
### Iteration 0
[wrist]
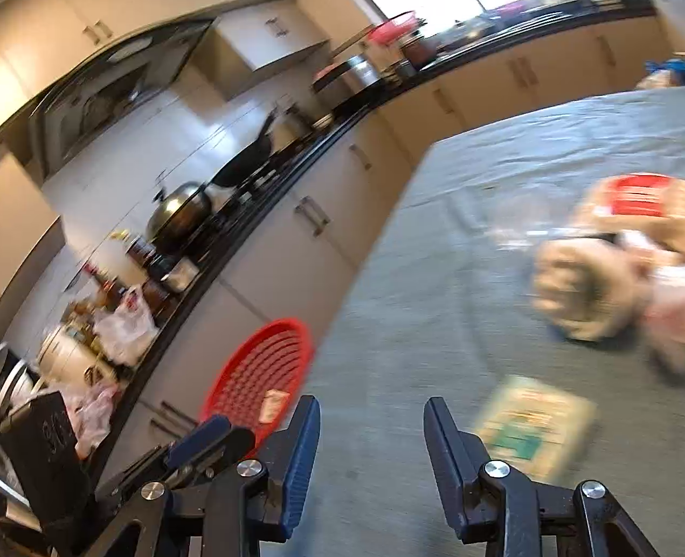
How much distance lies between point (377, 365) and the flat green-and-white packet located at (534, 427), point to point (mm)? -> 146 mm.
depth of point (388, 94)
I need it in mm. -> 1387 mm.
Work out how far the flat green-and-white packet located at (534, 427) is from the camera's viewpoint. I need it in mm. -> 128 mm.
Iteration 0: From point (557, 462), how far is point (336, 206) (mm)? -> 1162 mm.
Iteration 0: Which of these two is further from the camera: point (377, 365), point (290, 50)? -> Point (290, 50).

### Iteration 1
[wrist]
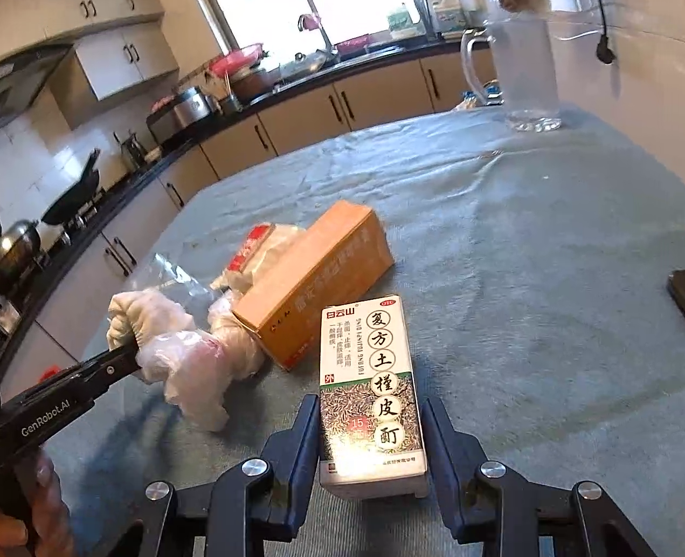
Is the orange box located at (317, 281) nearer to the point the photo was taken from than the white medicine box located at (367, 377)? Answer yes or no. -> No.
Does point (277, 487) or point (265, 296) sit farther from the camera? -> Point (265, 296).

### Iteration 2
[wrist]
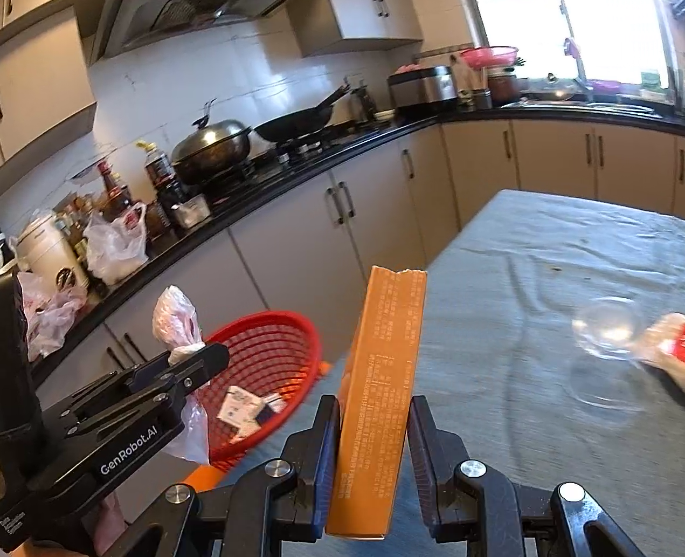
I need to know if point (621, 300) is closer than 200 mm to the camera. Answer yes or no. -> No.
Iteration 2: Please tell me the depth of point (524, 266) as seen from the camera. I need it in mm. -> 329 mm.
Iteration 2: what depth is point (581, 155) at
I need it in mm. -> 1017 mm.
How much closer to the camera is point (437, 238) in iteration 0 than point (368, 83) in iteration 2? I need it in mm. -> 1434 mm.
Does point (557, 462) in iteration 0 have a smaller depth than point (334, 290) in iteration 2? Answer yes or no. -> Yes.
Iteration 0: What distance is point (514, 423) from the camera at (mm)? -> 138 mm.
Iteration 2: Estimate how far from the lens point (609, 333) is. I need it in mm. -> 214 mm.
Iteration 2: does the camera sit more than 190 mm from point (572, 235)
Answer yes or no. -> Yes.
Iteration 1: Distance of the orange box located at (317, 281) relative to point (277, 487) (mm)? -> 121 mm.
